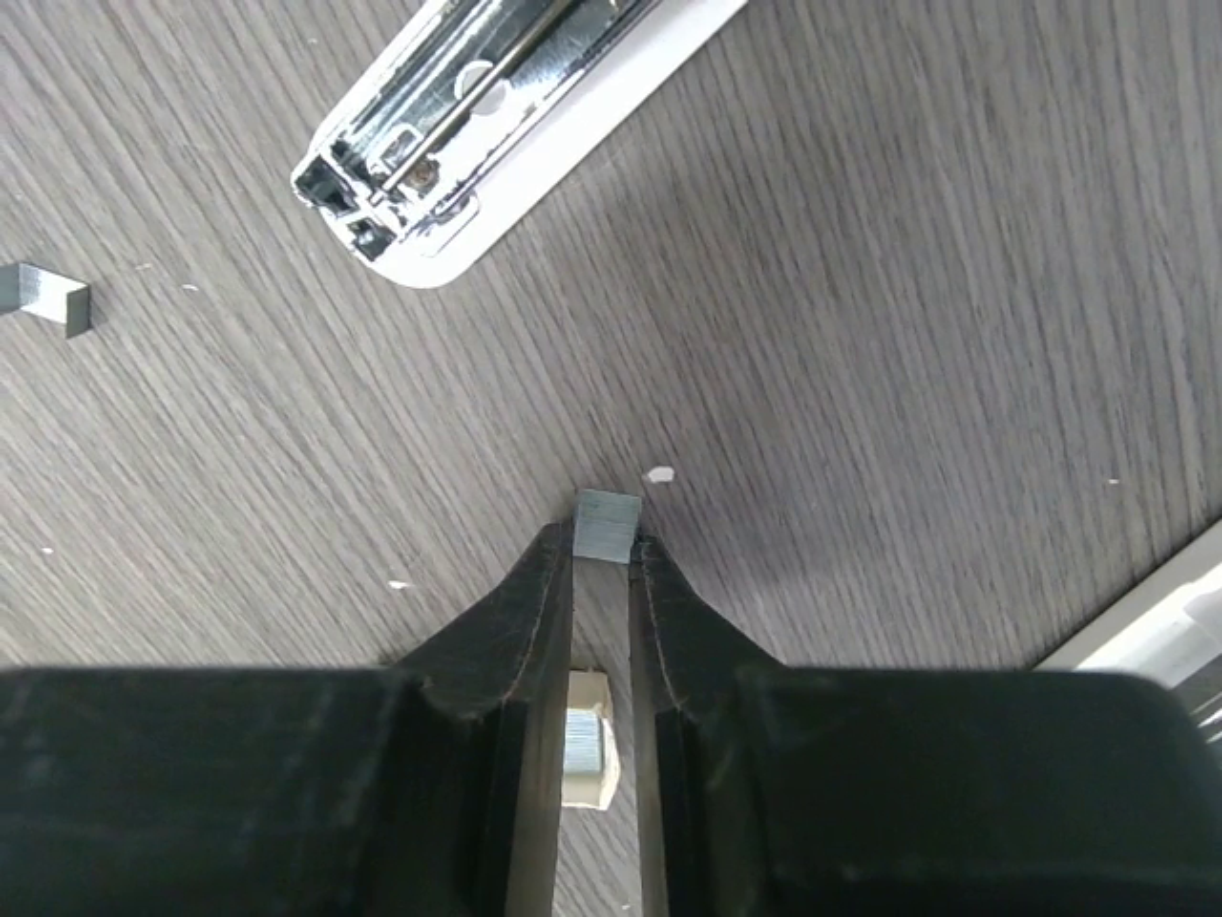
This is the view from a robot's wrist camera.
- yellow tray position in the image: Not in view
